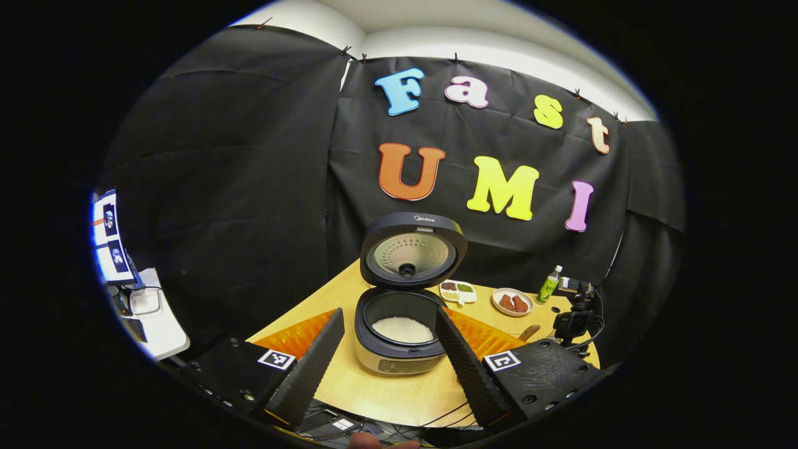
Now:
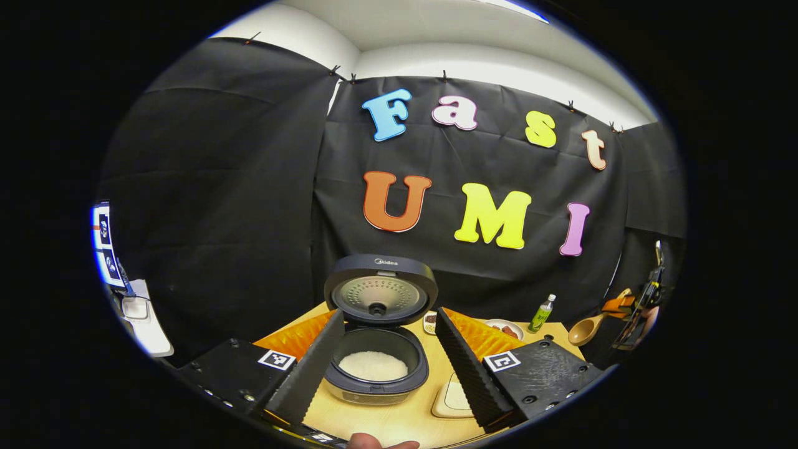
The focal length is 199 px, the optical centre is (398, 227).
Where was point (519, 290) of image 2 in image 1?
[527, 261]
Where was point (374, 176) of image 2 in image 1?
[389, 147]
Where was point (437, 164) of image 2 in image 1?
[451, 137]
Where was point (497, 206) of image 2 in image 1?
[507, 178]
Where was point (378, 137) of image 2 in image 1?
[391, 112]
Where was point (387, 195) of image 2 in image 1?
[402, 165]
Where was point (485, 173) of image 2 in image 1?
[496, 147]
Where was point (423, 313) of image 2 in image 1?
[448, 274]
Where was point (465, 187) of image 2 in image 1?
[477, 159]
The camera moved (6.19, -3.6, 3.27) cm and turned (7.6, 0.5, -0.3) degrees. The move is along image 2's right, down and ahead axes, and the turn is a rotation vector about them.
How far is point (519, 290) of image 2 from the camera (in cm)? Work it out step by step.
In image 1: (527, 261)
Lens distortion: too large to triangulate
Depth by eye ≈ 75.8 cm
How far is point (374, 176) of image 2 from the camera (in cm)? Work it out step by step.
In image 1: (389, 147)
Lens distortion: too large to triangulate
Depth by eye ≈ 88.0 cm
